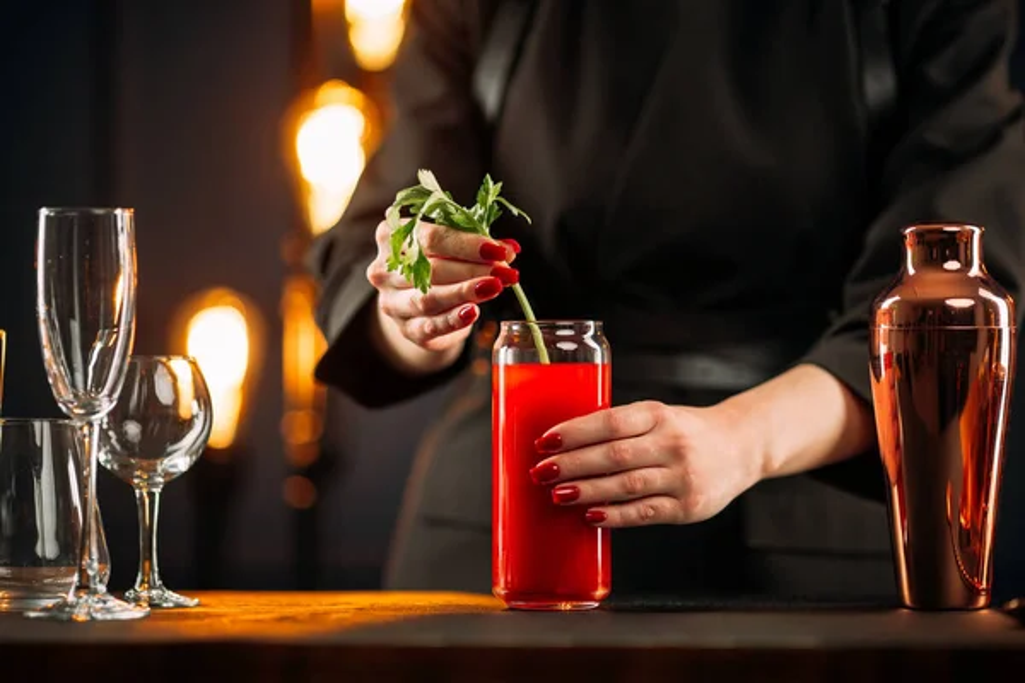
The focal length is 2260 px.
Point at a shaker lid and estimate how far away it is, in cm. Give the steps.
Location: (945, 303)
Endpoints: (873, 304), (1013, 303)
Size in the image = sqrt((1013 - 873)**2 + (304 - 303)**2) = 140 px
Actual size ~ 7.5 cm
Distance from the camera = focal length * actual size / size in the image = 2260 * 7.5 / 140 = 121.1 cm
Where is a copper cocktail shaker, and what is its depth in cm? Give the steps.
Location: (942, 412)
Endpoints: (942, 607), (945, 224)
Size in the image = sqrt((945 - 942)**2 + (607 - 224)**2) = 383 px
Actual size ~ 20.7 cm
Distance from the camera = focal length * actual size / size in the image = 2260 * 20.7 / 383 = 122.1 cm
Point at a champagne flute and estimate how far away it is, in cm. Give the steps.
Location: (87, 359)
Endpoints: (84, 209), (91, 618)
Size in the image = sqrt((91 - 84)**2 + (618 - 209)**2) = 409 px
Actual size ~ 22.2 cm
Distance from the camera = focal length * actual size / size in the image = 2260 * 22.2 / 409 = 122.7 cm
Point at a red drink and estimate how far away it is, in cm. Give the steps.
Location: (527, 507)
Endpoints: (540, 323), (547, 607)
Size in the image = sqrt((547 - 540)**2 + (607 - 323)**2) = 284 px
Actual size ~ 15.6 cm
Distance from the camera = focal length * actual size / size in the image = 2260 * 15.6 / 284 = 124.1 cm
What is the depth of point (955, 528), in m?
1.229
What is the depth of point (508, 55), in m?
1.814
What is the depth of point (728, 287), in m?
1.730
